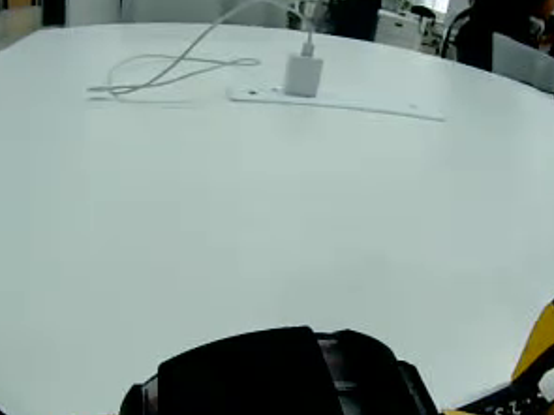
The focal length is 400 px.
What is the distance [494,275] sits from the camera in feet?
0.822

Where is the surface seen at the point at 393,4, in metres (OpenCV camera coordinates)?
(1.482, -2.676, 4.561)

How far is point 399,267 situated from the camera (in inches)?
9.62

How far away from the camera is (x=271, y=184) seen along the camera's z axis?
30.5 cm

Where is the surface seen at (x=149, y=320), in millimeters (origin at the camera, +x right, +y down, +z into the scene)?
(-63, 55, 183)

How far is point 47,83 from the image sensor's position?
1.519 ft

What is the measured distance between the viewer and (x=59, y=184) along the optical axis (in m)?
0.268

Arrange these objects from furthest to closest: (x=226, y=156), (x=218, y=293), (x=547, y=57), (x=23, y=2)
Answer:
1. (x=23, y=2)
2. (x=547, y=57)
3. (x=226, y=156)
4. (x=218, y=293)

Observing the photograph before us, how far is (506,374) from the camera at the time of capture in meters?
0.179

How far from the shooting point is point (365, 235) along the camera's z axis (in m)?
0.268

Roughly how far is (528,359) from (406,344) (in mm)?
66

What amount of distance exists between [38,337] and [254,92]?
0.395 m

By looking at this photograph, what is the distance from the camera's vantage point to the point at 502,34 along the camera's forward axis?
1.220 m

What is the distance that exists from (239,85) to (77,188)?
0.975 ft

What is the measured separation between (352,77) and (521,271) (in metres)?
0.470

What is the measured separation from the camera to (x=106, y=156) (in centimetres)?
31.0

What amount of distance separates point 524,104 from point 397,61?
34.8cm

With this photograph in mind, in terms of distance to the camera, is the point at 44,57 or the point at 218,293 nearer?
the point at 218,293

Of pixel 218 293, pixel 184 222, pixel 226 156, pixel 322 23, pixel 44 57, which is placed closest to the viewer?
pixel 218 293

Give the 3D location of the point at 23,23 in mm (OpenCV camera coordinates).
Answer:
(-3257, -2430, 3962)

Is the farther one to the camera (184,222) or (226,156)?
(226,156)

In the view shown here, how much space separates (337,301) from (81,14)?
5273 millimetres

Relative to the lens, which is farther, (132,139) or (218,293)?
(132,139)
